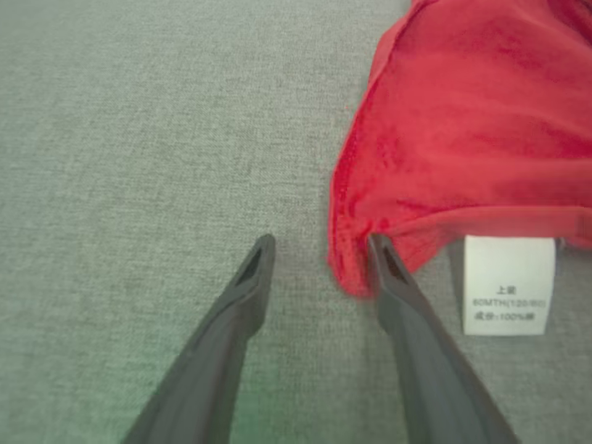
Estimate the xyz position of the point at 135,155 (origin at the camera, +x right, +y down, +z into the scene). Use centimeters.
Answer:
(-6.7, -2.8, 13.0)

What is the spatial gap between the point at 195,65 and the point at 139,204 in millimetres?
88

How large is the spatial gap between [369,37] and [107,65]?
0.148 m

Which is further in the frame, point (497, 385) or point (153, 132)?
point (153, 132)

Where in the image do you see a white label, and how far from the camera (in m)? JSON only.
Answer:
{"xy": [507, 287], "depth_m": 0.093}

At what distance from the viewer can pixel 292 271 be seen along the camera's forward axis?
0.104 metres

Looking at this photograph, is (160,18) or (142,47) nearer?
(142,47)

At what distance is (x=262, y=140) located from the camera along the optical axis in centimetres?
13.2

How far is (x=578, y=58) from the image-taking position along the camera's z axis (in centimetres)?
12.8

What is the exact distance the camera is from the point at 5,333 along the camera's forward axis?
97mm

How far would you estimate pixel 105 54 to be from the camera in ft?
0.559

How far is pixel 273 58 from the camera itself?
165 mm

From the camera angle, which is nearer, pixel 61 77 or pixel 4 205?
pixel 4 205

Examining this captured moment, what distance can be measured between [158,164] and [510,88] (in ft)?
0.538

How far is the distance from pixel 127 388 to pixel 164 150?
0.299 feet

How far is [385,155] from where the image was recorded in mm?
126

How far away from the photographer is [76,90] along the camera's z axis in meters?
0.153

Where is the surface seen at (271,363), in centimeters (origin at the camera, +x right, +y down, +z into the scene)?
(-0.8, 4.4, 9.1)
